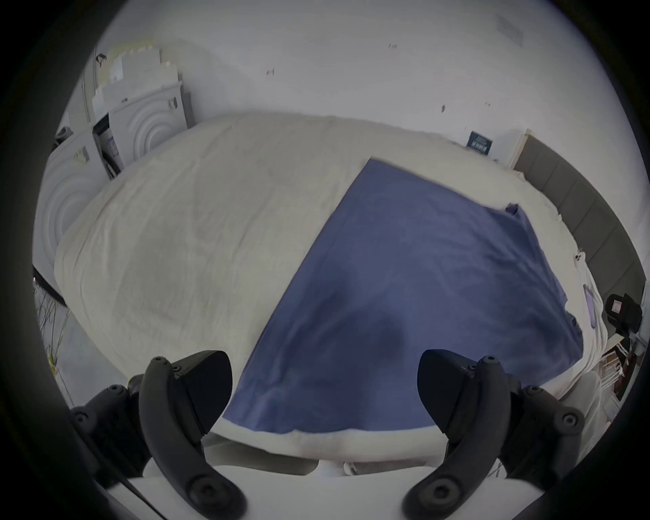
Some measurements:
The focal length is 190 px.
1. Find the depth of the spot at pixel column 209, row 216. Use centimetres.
Approx. 27.5 centimetres
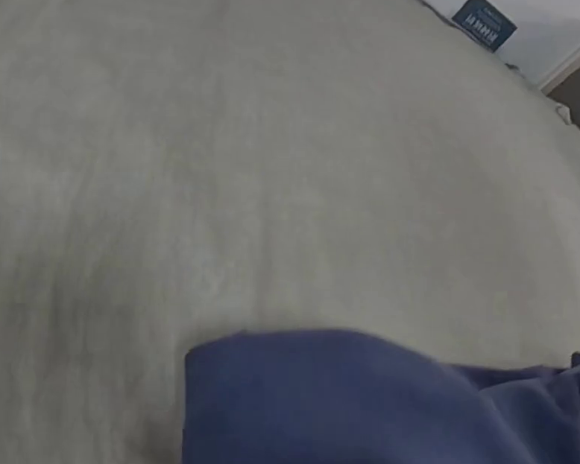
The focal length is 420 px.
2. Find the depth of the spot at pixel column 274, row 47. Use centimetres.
Approx. 29.5 centimetres
